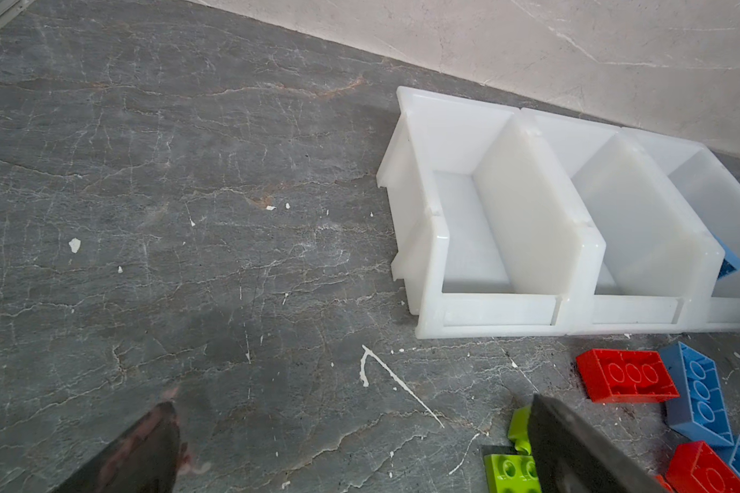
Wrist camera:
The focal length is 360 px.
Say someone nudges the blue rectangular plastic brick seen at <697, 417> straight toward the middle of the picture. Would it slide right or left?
left
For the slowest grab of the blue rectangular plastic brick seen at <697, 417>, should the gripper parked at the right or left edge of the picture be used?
left
